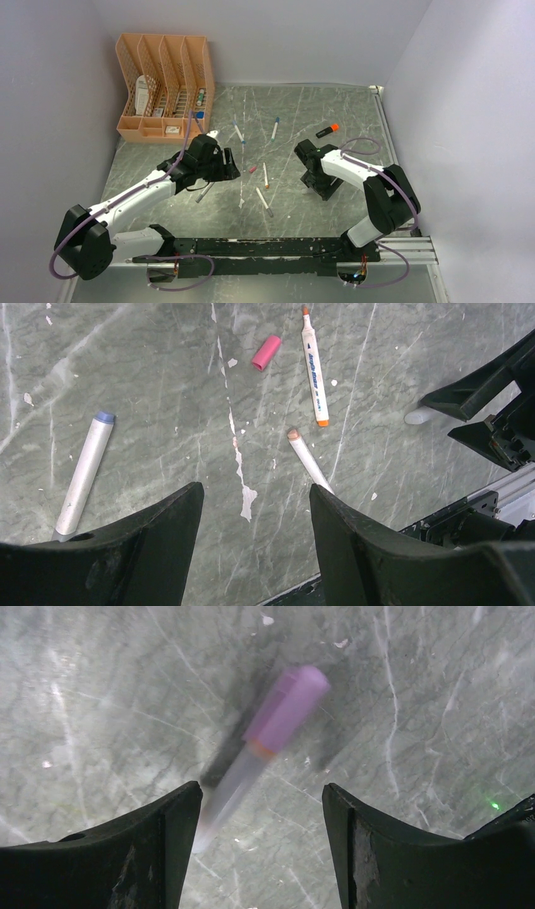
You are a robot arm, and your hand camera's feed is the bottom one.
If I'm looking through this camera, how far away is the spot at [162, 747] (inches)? Roughly 5.7 in from the viewpoint.
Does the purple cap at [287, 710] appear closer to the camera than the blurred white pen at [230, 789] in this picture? yes
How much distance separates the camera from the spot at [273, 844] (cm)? About 18.9 cm.
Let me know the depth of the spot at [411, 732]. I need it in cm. Depth: 15.5 cm.
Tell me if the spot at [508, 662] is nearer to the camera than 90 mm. no
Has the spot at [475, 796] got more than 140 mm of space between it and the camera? yes
